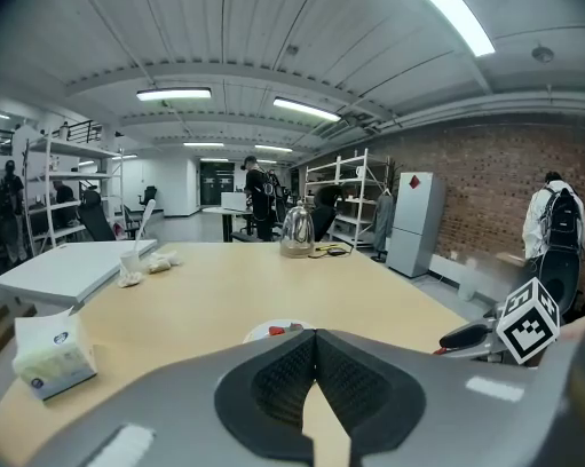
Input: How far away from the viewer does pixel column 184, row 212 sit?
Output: 210.2 in
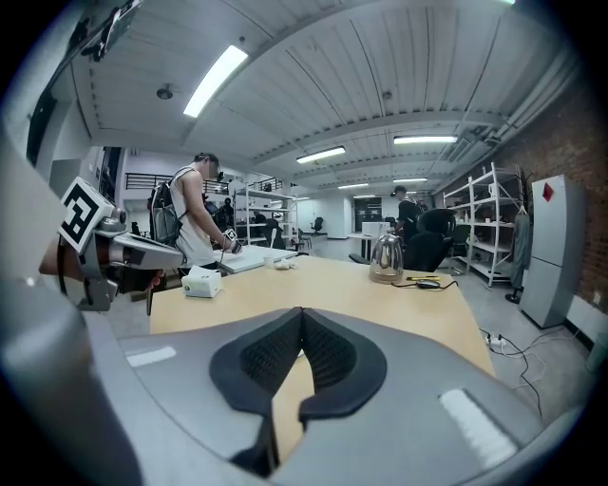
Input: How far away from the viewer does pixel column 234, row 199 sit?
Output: 137.3 in
